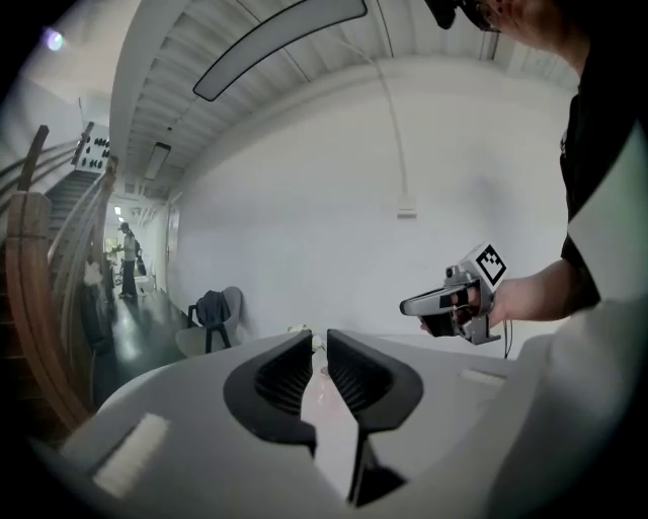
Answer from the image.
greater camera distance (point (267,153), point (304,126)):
point (267,153)
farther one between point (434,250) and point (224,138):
point (224,138)
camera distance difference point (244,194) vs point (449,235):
58.8 centimetres
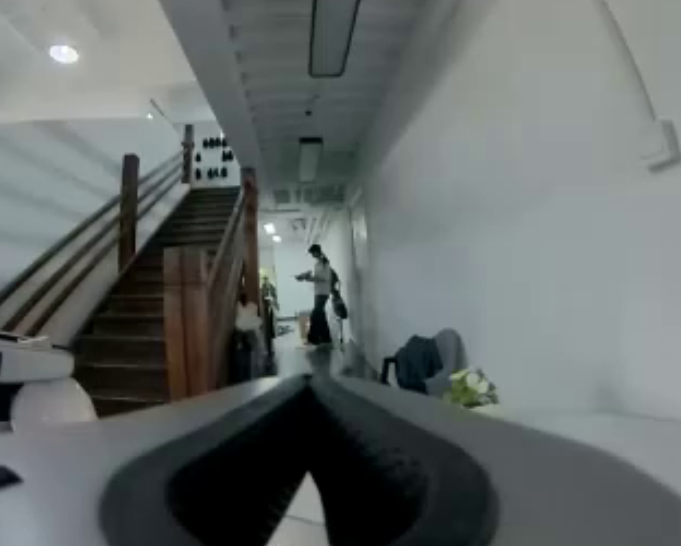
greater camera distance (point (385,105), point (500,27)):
point (385,105)
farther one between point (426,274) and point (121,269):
point (121,269)
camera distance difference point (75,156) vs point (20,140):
69.8 centimetres
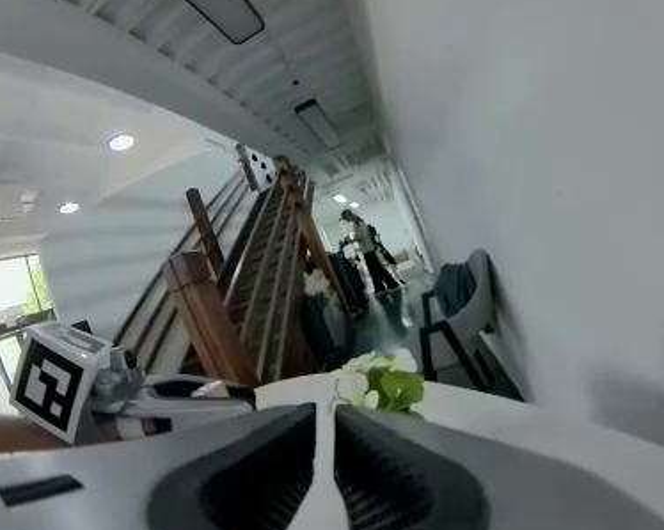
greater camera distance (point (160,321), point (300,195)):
point (300,195)
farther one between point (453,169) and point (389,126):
point (389,126)
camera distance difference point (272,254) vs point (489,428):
190.4 centimetres
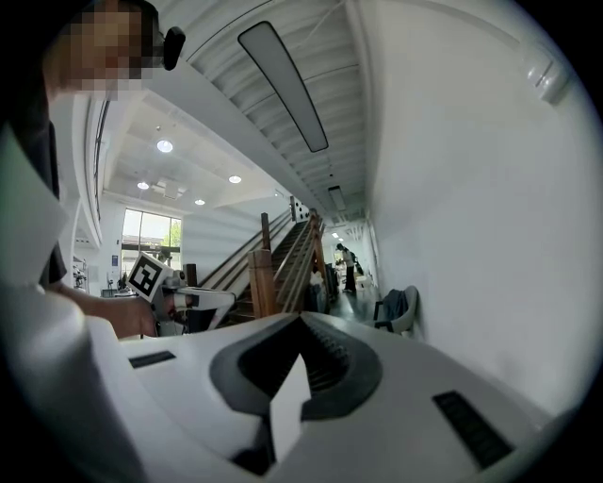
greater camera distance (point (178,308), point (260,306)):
point (260,306)
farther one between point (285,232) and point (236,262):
point (285,232)
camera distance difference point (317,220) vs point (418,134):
286.5 centimetres
